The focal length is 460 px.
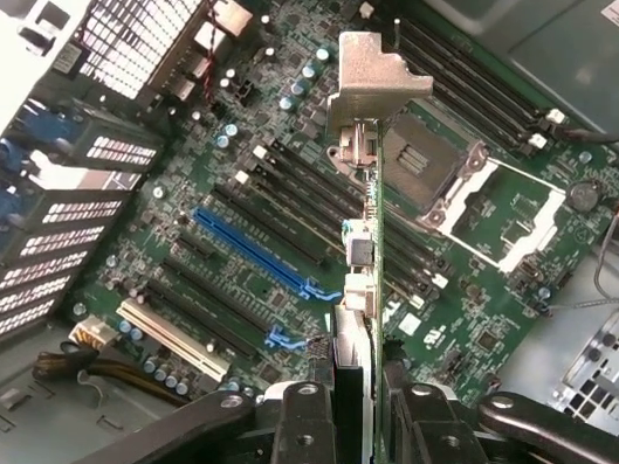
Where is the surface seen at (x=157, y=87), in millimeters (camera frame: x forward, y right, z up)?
(293, -96, 92)

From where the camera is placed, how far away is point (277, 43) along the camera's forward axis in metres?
0.31

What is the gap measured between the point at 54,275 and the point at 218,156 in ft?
0.42

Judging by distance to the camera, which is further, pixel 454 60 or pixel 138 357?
pixel 138 357

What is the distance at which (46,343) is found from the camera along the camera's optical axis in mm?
306

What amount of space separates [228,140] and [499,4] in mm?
190

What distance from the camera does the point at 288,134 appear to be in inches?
12.49

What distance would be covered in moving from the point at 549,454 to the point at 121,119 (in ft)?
0.81

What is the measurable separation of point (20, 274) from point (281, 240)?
152 millimetres

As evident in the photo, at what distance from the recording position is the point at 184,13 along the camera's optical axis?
0.873ft

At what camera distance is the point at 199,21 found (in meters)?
0.28

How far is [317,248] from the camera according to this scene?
1.059 feet

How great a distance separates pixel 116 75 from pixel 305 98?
122 millimetres

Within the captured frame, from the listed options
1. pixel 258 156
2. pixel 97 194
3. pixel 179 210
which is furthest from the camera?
pixel 179 210

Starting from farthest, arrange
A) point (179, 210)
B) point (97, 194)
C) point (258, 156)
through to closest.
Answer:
point (179, 210), point (258, 156), point (97, 194)

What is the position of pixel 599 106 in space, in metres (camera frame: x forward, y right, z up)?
(0.284, 0.186, 0.080)

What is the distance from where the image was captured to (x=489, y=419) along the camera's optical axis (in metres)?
0.10

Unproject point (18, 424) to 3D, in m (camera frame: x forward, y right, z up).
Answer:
(0.238, -0.147, -0.097)

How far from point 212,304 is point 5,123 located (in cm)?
18.7

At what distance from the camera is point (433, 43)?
309mm

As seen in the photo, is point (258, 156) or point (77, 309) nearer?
point (258, 156)

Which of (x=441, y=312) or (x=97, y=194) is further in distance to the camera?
(x=441, y=312)

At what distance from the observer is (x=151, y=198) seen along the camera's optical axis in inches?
12.74
